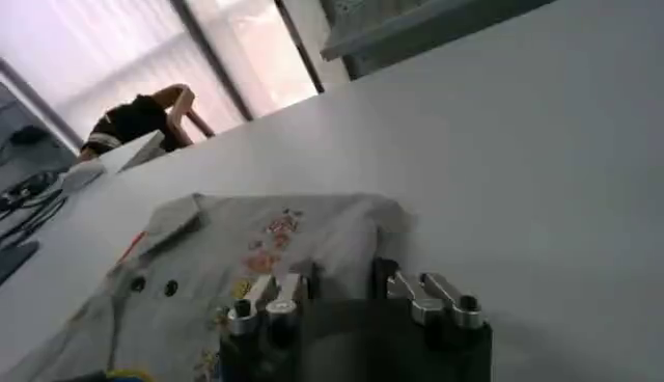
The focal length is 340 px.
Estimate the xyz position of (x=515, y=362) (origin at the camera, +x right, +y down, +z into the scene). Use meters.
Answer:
(0.079, 0.073, 0.150)

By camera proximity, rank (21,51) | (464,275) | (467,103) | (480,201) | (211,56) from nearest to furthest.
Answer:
(464,275)
(480,201)
(467,103)
(211,56)
(21,51)

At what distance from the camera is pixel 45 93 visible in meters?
2.045

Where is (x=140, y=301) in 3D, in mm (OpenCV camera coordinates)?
(-180, 95, 313)

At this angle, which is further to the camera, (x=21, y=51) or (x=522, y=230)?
(x=21, y=51)

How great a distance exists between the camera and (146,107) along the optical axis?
5.568 ft

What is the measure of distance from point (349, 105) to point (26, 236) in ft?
2.194

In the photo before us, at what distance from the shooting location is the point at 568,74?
0.299 meters

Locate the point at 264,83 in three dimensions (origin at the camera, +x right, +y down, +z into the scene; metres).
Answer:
(-0.369, -0.584, 1.759)

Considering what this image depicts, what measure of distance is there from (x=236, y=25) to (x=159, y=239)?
1522 millimetres

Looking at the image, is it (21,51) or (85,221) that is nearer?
(85,221)

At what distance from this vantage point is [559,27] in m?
0.369

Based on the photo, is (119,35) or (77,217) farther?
(119,35)

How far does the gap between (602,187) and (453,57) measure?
286mm

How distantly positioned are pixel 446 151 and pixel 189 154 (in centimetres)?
47.3

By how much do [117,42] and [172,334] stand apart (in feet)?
6.672

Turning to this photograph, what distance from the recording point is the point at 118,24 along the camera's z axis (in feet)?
5.606

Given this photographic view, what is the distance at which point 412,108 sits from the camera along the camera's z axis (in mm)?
375

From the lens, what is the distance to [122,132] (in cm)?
165.9

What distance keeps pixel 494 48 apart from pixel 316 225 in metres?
0.307

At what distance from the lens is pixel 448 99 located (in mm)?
357

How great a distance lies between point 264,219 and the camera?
325 mm

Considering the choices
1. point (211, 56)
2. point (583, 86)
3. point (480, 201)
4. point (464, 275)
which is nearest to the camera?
point (464, 275)
